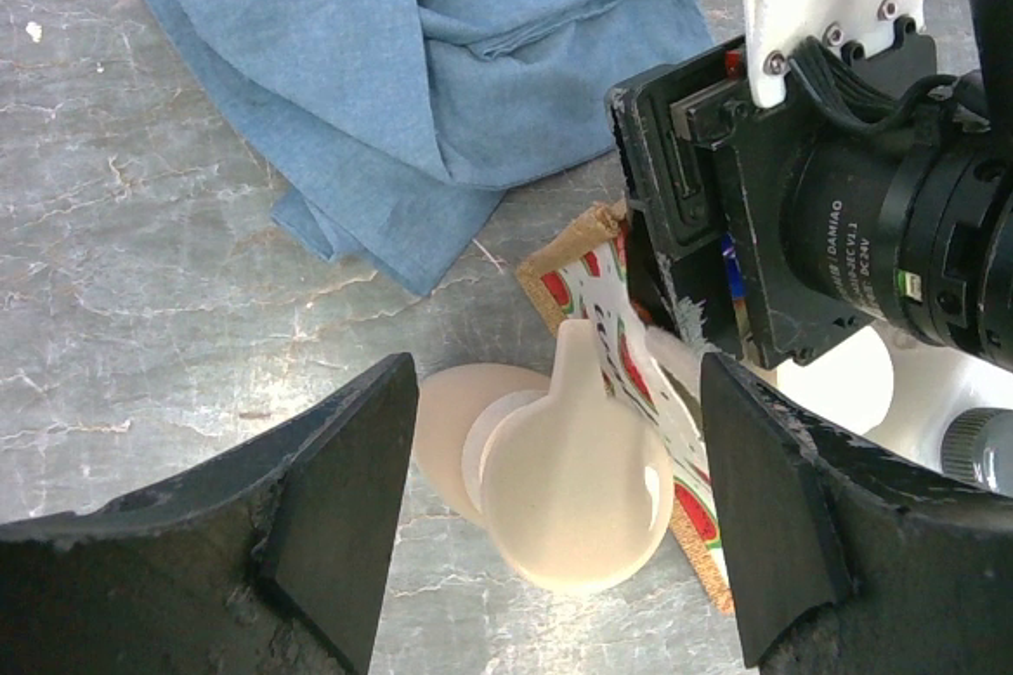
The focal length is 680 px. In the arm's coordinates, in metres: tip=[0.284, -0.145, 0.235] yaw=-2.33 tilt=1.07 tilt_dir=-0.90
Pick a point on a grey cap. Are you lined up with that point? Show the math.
Grey cap: at (996, 452)
Going straight down, the gripper lands at: (536, 373)
Error right in the image ≈ 0.158 m
Error up in the image ≈ -0.026 m
Image right, in the arm's axes = (cos(yaw), sin(yaw)) = (cos(-2.33), sin(-2.33)) = (-0.688, -0.725)
Image up, in the arm's axes = (-sin(yaw), cos(yaw)) = (0.725, -0.688)
Move = error right × image right + error up × image up = 0.158 × (-0.688, -0.725) + (-0.026) × (0.725, -0.688) = (-0.128, -0.097) m
Target = tip + move = (0.284, -0.145) + (-0.128, -0.097) = (0.156, -0.242) m
Length of the move = √((-0.128)² + (-0.097)²) = 0.161 m
Lined up (within 0.02 m)? 0.161 ≥ 0.02, so no
